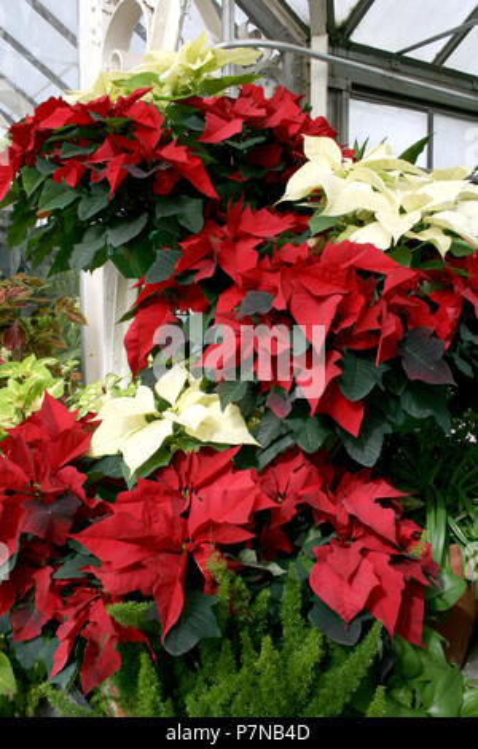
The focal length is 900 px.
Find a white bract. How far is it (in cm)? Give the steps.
Location: (158, 426)
Endpoints: (94, 432), (238, 408)
Apparent size = √((238 - 94)² + (432 - 408)²) = 146 px
Actual size ≈ 24.9 cm
Distance from the camera = focal length × actual size / apparent size = 900 × 24.9 / 146 = 153.5 cm
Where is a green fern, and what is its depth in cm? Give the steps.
Location: (254, 663)
Endpoints: (117, 679), (375, 650)
Apparent size = √((375 - 117)² + (679 - 650)²) = 260 px
Actual size ≈ 38.7 cm
Distance from the camera = focal length × actual size / apparent size = 900 × 38.7 / 260 = 134.0 cm
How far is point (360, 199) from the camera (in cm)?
149.5
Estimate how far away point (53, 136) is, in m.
1.639
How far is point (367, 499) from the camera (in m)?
1.478
